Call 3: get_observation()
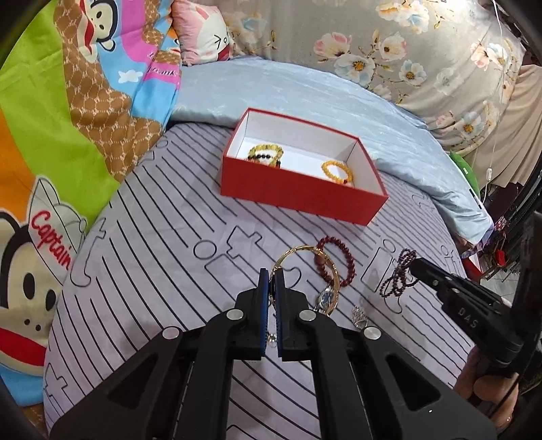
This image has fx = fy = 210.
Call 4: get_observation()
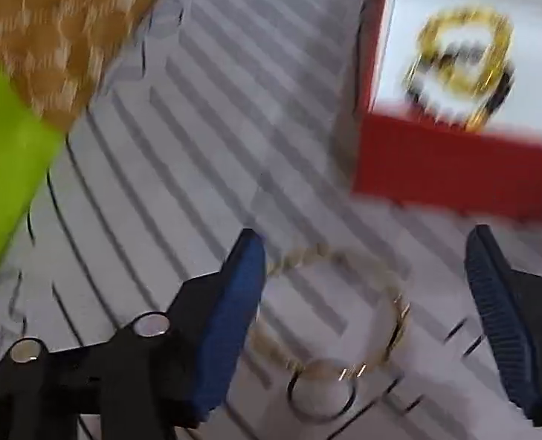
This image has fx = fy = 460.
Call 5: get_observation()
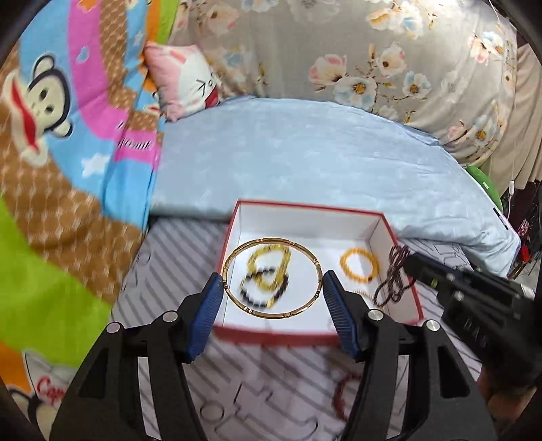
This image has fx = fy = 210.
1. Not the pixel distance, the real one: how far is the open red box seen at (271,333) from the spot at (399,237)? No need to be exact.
About 314 mm
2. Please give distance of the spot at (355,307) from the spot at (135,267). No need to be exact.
About 305 mm
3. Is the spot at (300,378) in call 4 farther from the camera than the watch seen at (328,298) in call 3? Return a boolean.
False
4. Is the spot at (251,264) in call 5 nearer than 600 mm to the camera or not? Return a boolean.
True
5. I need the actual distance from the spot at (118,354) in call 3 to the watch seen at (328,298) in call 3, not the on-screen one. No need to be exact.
About 228 mm
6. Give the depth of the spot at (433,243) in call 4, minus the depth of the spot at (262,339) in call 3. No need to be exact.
129 mm
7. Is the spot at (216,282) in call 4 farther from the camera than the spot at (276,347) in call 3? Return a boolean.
False
